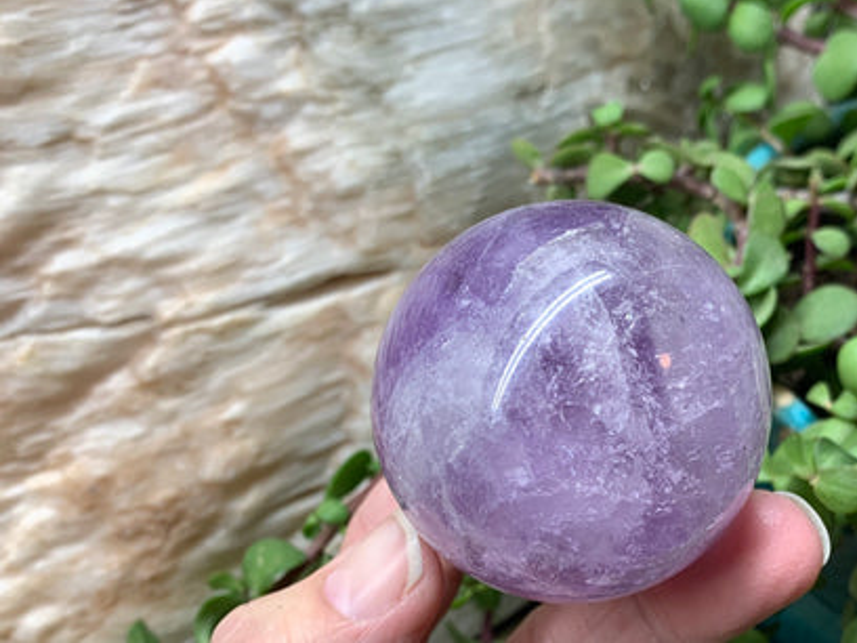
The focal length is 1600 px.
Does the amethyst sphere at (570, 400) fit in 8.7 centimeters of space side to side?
Yes.
